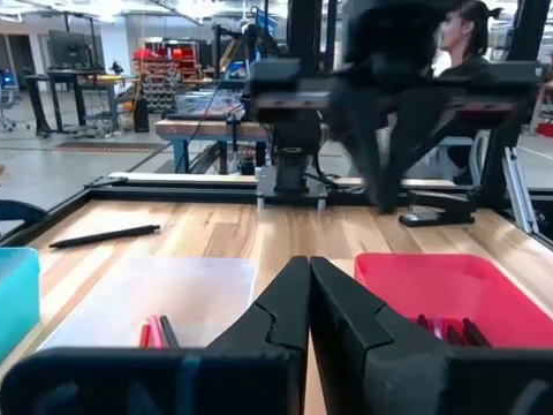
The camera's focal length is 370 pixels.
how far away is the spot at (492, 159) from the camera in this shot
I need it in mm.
647mm.
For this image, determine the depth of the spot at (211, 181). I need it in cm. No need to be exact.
77cm.
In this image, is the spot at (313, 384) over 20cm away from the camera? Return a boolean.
True
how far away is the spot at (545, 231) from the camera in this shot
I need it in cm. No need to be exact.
67cm.
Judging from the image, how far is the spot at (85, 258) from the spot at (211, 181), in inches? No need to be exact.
13in.
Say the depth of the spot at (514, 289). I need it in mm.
309mm.
